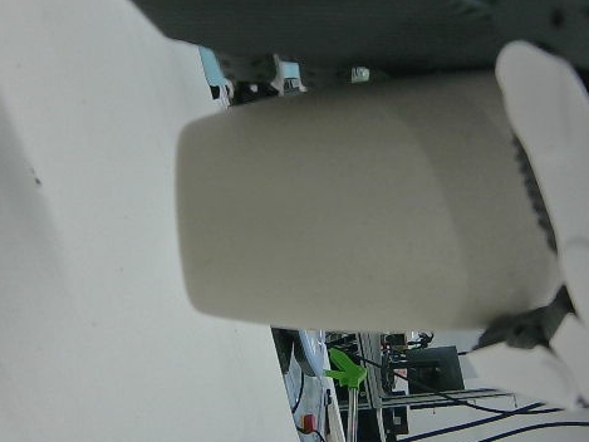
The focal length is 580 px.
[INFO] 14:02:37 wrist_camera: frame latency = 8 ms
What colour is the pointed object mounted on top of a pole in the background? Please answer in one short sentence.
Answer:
The pointed object is bright green.
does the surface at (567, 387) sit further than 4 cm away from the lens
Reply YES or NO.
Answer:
YES.
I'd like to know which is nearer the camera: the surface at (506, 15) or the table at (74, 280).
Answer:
The surface at (506, 15).
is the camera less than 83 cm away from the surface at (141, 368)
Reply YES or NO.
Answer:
YES.
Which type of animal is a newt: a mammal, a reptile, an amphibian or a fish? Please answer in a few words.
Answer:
An amphibian
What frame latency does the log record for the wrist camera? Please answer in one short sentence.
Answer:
The recorded frame latency is 8 ms.
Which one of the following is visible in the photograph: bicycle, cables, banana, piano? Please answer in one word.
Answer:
Cables
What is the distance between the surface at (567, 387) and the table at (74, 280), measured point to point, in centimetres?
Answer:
27.6 cm.
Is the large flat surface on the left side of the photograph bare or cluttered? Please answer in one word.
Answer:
Bare
